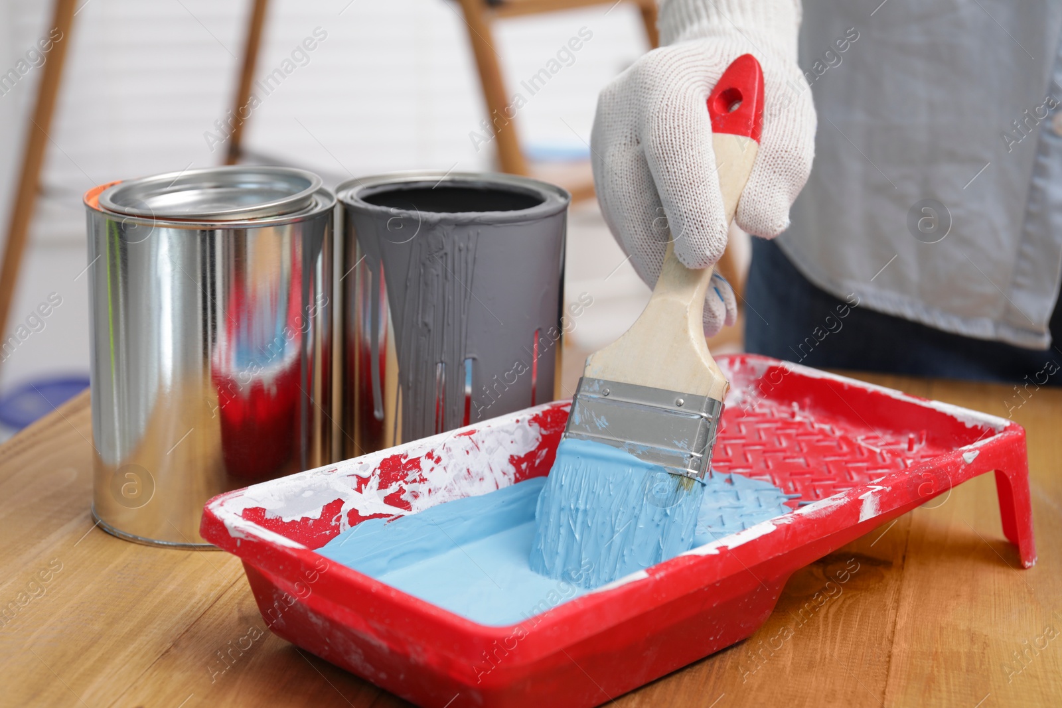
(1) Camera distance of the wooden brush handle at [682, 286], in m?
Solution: approximately 0.577 meters
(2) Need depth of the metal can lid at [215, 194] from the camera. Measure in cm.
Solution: approximately 59.5 centimeters
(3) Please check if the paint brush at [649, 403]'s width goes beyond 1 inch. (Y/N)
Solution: Y
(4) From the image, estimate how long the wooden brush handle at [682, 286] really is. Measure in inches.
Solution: approximately 5.2 inches
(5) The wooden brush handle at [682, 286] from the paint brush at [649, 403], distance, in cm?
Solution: approximately 5.3 centimeters
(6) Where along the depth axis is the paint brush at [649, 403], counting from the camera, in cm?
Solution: approximately 55.3 centimeters
